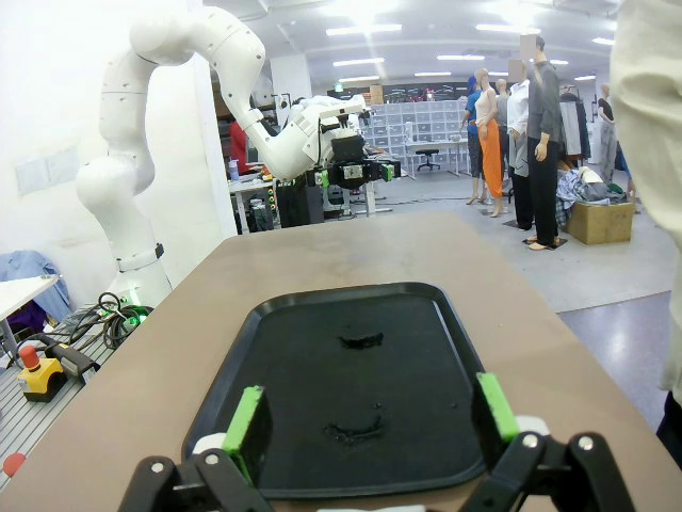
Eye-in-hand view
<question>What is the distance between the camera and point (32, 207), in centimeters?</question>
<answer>188.7</answer>
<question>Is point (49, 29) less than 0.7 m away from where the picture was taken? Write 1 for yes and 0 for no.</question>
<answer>0</answer>
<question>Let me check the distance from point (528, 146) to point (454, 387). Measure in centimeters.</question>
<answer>316.1</answer>
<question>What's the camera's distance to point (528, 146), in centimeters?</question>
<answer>285.5</answer>
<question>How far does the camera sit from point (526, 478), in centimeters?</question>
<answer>7.2</answer>
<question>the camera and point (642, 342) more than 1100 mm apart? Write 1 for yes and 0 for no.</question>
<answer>1</answer>
